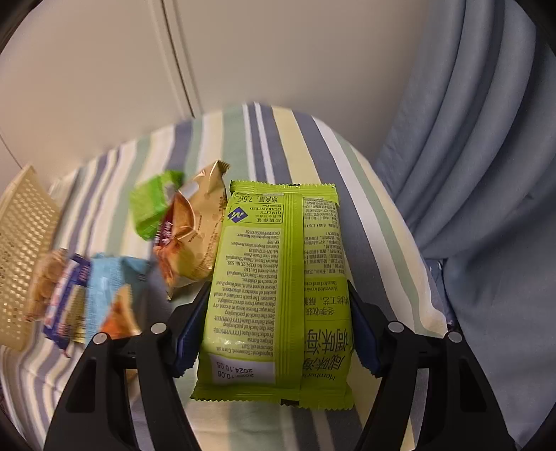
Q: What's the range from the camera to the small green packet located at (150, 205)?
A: From the lens, the small green packet located at (150, 205) is about 193mm away.
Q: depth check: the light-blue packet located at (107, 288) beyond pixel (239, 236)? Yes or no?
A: yes
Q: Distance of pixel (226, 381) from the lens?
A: From the viewpoint of this photo, pixel (226, 381) is 76mm away.
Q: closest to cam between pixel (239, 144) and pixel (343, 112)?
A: Between pixel (239, 144) and pixel (343, 112), the lens is nearest to pixel (239, 144).
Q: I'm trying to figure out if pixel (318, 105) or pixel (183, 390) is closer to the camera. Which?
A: From the camera's viewpoint, the closer of pixel (318, 105) and pixel (183, 390) is pixel (183, 390).
